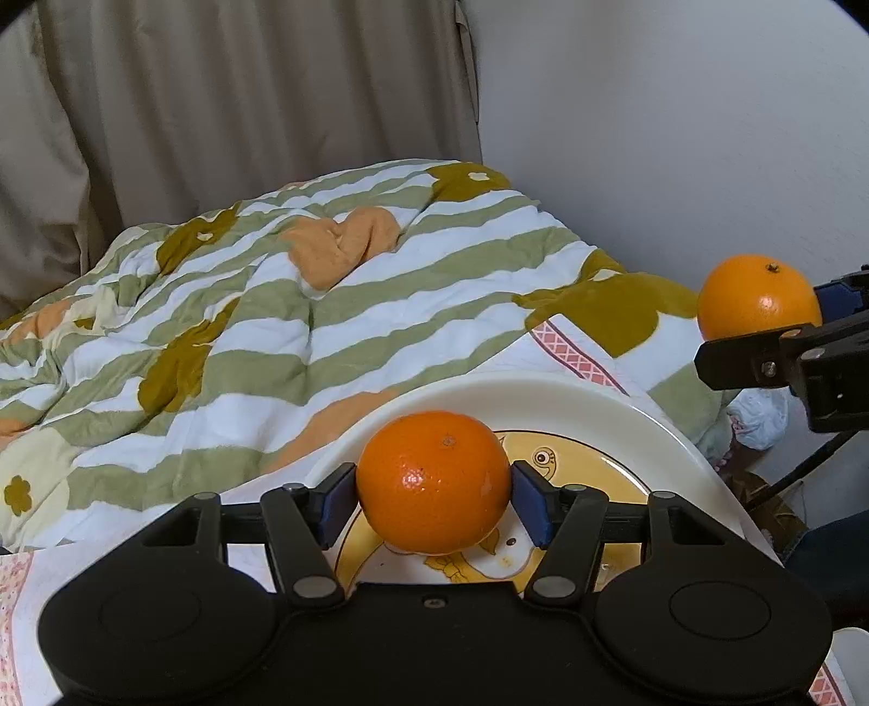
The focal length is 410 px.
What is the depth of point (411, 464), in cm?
13.1
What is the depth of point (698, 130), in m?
0.460
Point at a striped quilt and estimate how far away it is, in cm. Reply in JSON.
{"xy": [221, 344], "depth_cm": 48.9}
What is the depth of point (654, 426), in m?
0.173
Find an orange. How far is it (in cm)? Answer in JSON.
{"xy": [433, 476], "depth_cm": 12.9}
